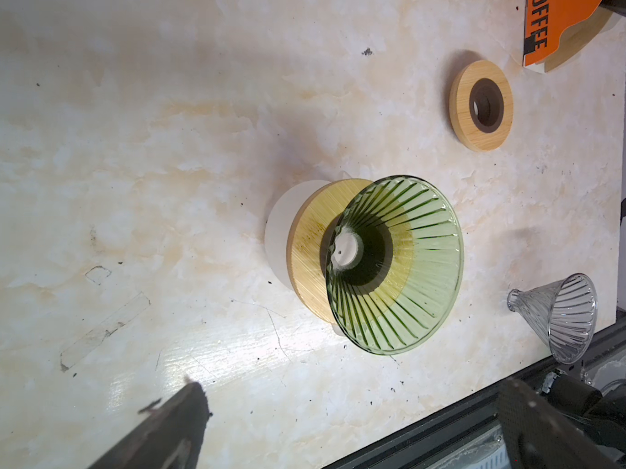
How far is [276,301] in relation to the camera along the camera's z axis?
303 millimetres

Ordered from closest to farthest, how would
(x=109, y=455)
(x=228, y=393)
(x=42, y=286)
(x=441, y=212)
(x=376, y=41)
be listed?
1. (x=109, y=455)
2. (x=441, y=212)
3. (x=42, y=286)
4. (x=228, y=393)
5. (x=376, y=41)

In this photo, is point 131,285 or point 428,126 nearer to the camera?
point 131,285

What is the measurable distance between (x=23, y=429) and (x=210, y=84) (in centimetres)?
27.4

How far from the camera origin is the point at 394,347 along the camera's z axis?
178mm

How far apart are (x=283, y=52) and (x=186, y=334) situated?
250 mm

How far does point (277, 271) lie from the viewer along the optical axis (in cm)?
28.5

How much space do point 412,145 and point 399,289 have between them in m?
0.197

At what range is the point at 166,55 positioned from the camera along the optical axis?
0.255 meters

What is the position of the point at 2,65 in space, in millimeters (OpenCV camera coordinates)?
(-200, -103, 225)

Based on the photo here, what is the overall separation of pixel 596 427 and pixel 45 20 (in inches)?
27.45

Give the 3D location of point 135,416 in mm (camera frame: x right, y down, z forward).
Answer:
(-140, 137, 270)

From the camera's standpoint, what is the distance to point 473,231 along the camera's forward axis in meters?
0.389

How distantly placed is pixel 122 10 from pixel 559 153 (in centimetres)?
57.4

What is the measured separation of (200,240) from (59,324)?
10.7 cm

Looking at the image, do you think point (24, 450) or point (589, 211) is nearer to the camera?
point (24, 450)

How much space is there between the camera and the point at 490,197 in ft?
1.303

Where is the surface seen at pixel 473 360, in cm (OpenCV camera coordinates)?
(22.7, 16.6, 40.9)

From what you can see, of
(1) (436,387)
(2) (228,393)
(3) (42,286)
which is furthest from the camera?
(1) (436,387)

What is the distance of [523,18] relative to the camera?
1.289 feet

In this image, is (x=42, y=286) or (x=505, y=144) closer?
(x=42, y=286)

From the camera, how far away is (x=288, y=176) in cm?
29.7

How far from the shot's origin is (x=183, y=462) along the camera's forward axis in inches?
3.55
